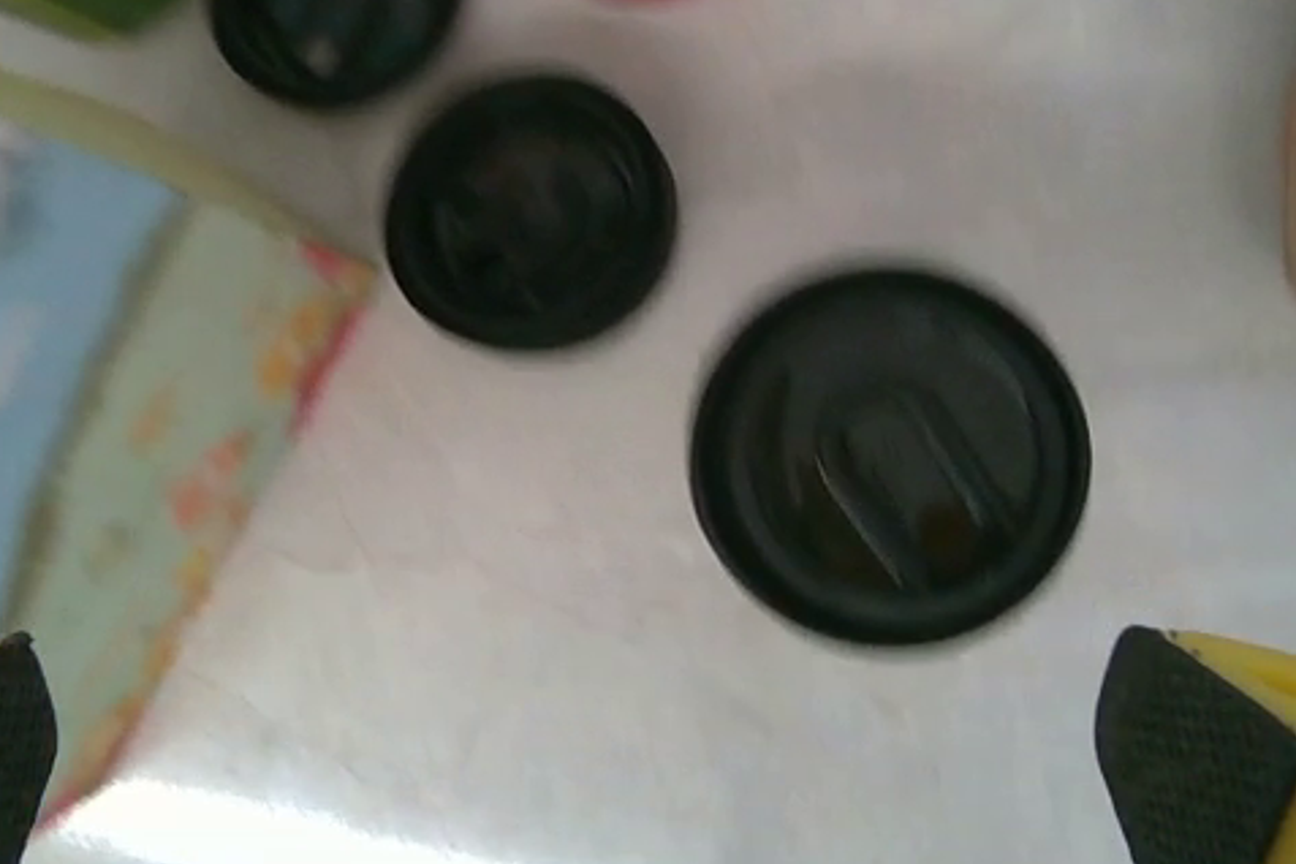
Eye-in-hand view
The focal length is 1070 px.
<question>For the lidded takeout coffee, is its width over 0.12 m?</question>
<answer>No.</answer>
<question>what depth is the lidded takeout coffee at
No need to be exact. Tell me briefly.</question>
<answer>Depth: 0.23 m.</answer>
